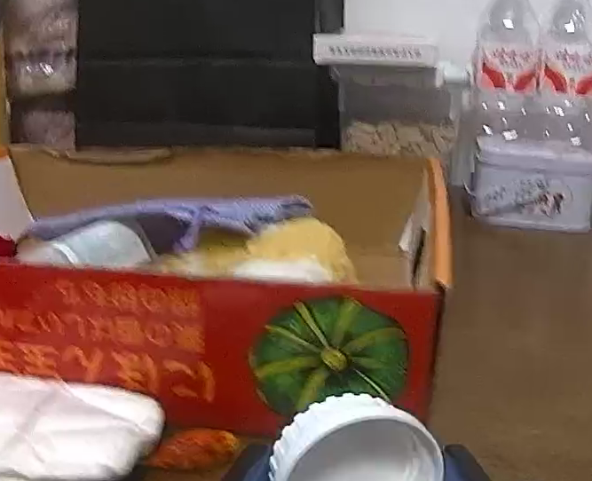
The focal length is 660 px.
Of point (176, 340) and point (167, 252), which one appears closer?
point (176, 340)

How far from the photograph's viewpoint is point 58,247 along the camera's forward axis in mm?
297

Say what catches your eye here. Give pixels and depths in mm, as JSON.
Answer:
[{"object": "black paper bag", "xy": [207, 8], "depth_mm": 582}, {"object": "tin", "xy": [531, 181], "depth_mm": 527}]

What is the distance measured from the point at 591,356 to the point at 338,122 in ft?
1.13

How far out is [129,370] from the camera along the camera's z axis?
25.9 centimetres

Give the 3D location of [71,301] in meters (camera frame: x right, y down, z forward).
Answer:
(-0.089, 0.023, 0.252)

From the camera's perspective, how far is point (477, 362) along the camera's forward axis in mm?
320

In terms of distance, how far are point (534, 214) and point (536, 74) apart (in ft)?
0.47

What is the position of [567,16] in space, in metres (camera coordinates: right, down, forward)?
(0.258, -0.224, 0.582)

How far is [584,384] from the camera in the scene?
29.7 cm

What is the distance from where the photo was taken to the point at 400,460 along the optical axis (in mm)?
133

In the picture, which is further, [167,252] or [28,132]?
[28,132]

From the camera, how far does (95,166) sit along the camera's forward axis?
48.0 cm

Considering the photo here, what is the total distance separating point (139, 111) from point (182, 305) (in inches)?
16.85

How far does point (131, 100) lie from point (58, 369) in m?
0.41

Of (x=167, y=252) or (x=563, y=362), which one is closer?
(x=563, y=362)

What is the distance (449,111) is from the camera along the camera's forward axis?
548 millimetres

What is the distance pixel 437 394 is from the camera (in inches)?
11.48
